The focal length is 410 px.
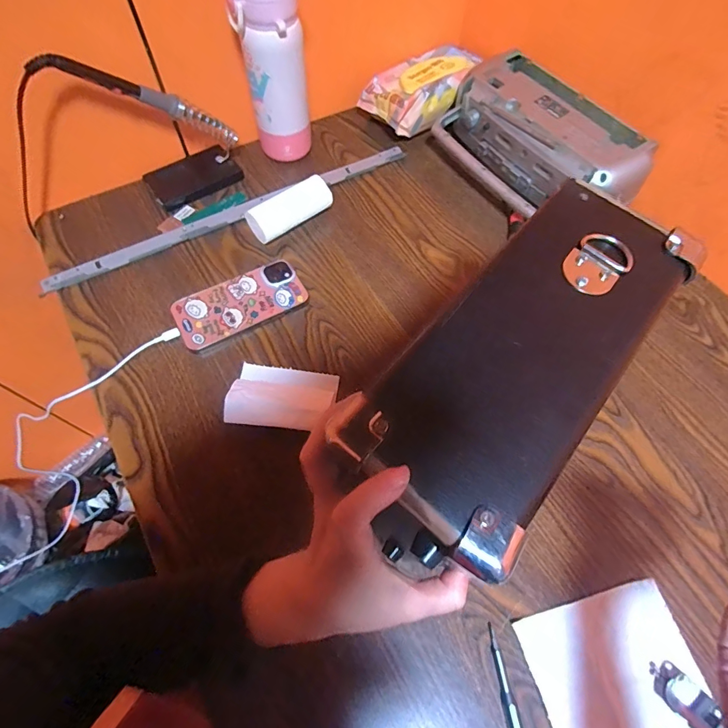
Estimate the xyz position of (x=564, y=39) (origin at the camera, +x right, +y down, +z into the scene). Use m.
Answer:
(0.261, -0.423, 0.532)

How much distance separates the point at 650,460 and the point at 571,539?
0.121 metres

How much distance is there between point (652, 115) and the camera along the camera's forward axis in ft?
1.576

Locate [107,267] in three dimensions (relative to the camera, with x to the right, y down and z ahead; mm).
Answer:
(-305, -115, 485)

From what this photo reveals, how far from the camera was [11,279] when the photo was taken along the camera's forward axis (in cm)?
74.8

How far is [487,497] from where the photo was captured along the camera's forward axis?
0.180 metres

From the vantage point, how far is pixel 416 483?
7.10 inches

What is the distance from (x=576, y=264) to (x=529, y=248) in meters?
0.029

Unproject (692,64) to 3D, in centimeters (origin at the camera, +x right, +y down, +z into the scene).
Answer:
(35.2, -32.1, 43.7)

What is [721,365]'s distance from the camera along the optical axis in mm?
461

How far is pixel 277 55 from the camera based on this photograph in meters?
0.453

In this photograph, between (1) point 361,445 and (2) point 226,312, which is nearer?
(1) point 361,445

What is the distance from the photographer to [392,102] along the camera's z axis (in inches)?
22.30

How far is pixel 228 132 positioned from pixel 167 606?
532mm

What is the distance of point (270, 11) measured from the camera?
419 millimetres

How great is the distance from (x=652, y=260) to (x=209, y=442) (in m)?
0.383

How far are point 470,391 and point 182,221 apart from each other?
46.8 cm

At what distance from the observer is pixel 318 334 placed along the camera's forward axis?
460 mm

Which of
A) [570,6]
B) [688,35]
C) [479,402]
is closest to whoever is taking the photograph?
[479,402]

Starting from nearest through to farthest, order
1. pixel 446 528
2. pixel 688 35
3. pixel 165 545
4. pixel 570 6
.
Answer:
1. pixel 446 528
2. pixel 165 545
3. pixel 688 35
4. pixel 570 6

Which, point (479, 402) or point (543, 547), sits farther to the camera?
point (543, 547)

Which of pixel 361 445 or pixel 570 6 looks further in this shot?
pixel 570 6

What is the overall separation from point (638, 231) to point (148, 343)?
448 millimetres
